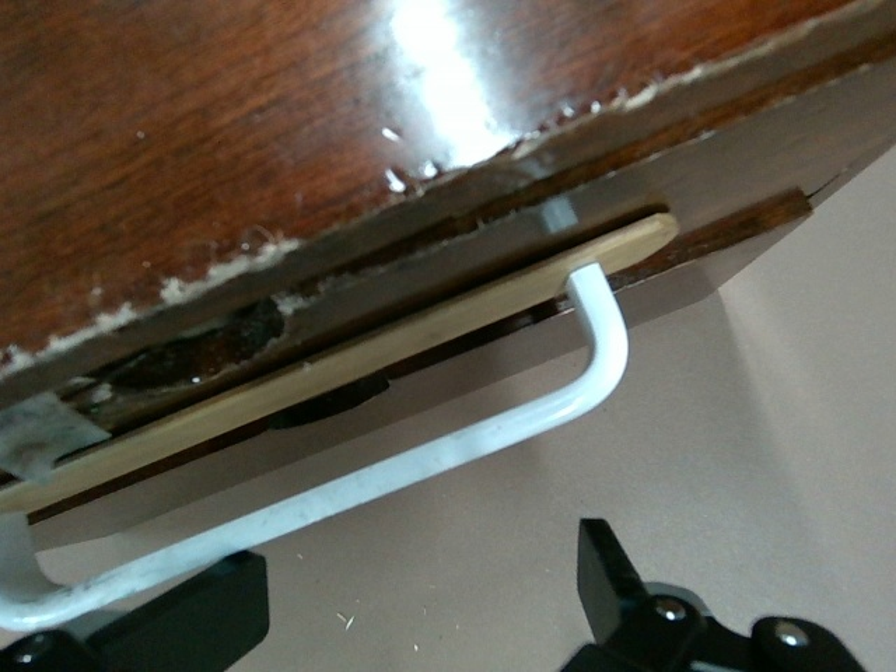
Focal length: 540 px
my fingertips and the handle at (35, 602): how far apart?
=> 3.7 in, roughly.
